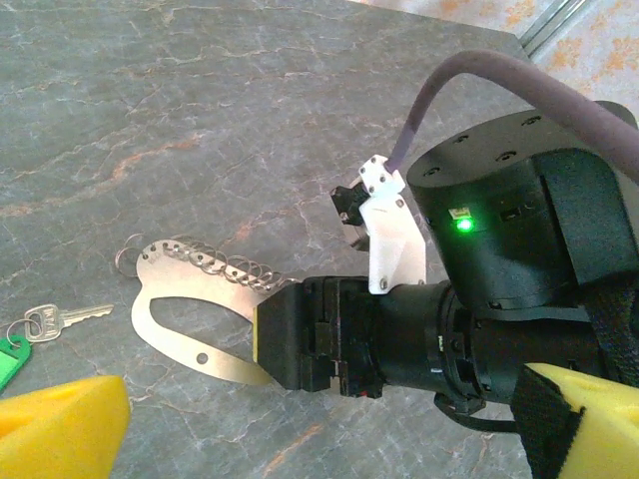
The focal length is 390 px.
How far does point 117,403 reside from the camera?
9.3 centimetres

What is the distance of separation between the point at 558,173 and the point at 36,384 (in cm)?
30.1

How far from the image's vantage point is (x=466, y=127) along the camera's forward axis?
1.713 ft

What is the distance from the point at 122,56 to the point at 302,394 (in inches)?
13.78

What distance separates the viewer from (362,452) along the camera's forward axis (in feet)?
0.98

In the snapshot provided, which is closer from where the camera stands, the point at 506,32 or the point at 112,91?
the point at 112,91

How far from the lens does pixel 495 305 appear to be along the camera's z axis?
0.14 m

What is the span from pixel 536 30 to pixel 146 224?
729mm

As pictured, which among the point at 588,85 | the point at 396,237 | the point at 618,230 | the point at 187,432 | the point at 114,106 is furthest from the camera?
the point at 588,85

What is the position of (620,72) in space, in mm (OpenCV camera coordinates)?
(467, -257, 595)

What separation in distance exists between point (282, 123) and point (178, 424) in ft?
0.96

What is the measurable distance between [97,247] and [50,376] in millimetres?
93

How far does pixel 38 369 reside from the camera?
24.9cm

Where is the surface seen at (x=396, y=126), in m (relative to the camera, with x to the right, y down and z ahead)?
(0.099, -0.138, 0.472)

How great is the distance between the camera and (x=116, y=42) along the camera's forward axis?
1.237 feet

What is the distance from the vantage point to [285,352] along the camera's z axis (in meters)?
0.22

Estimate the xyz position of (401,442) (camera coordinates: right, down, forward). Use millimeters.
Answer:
(70, 162, 312)

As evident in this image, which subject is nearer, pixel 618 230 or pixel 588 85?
pixel 618 230

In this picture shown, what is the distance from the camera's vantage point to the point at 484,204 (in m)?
0.12

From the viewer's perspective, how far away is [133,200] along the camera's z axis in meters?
0.32

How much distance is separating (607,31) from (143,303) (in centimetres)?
76.1

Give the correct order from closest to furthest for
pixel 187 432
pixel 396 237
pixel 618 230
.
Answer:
pixel 618 230 → pixel 396 237 → pixel 187 432
